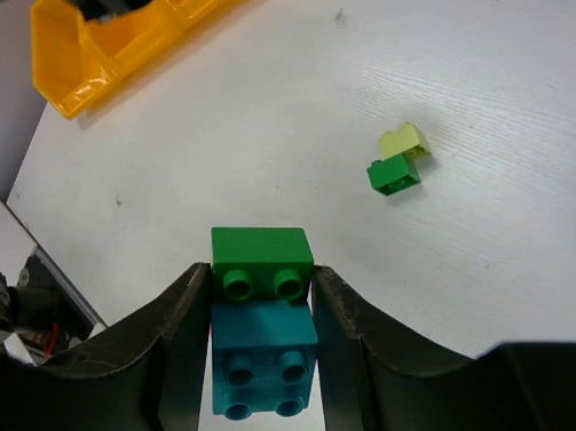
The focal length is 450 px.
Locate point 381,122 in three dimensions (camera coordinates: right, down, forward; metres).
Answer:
(0.083, -0.082, 0.405)

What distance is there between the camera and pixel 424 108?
15.23 inches

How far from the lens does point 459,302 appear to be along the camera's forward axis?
34.9cm

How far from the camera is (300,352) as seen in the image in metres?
0.132

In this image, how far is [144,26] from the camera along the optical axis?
1.981 ft

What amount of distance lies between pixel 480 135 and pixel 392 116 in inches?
3.00

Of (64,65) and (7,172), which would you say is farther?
(7,172)

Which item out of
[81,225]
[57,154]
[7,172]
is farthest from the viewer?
[7,172]

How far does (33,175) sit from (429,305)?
25.74 inches

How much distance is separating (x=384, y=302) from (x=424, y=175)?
0.110m

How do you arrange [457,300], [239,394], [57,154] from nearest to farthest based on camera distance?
[239,394]
[457,300]
[57,154]

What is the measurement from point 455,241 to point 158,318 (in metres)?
0.305

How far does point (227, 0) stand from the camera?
0.532 metres

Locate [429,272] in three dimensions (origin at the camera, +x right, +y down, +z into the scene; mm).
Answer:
(112, 45, 363)

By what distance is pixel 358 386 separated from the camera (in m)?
0.074

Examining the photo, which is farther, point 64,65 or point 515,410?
point 64,65

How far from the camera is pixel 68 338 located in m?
0.591

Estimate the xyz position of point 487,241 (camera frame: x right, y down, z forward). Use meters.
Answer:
(0.149, 0.020, 0.345)

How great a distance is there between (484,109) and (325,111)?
14.2 centimetres

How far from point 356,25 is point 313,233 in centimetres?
20.4

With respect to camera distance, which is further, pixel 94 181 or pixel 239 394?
pixel 94 181

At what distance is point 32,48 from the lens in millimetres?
621

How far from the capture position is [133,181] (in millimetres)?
575
